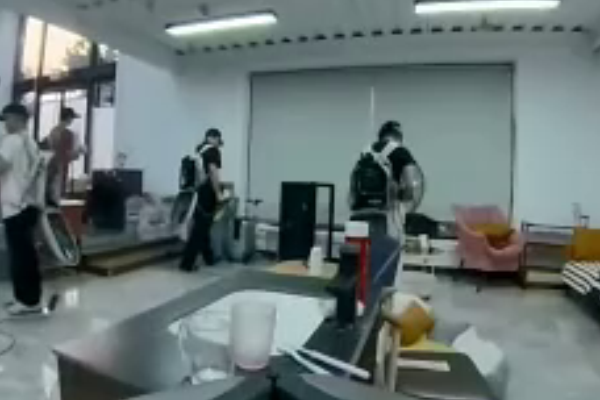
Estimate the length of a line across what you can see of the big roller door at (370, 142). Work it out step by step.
True size ~ 330.3 cm
Edge pixels: (248, 142), (511, 142)
Apparent size = 511 - 248 = 263 px
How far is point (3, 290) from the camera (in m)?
2.988
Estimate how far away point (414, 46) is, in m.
4.541
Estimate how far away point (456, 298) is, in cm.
343.8
